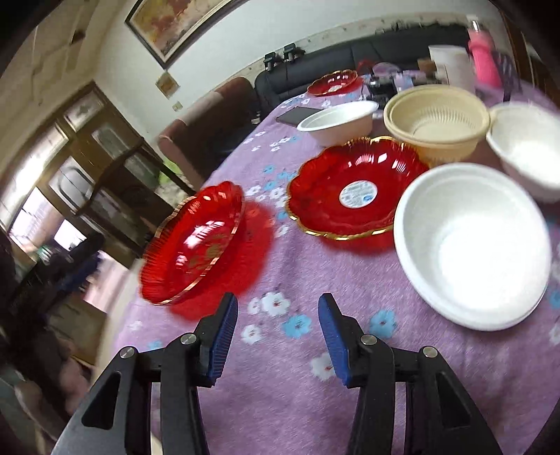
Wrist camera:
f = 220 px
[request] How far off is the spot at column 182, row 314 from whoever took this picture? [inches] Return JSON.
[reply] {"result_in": 9.7}
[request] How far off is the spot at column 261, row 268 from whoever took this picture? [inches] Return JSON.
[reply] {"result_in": 8.9}
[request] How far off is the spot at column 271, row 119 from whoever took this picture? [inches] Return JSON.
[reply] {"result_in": 21.4}
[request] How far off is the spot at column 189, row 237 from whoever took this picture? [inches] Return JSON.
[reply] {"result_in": 13.4}
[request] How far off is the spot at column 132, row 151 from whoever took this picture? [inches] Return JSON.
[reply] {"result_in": 27.2}
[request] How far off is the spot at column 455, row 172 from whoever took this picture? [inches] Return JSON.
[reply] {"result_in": 4.8}
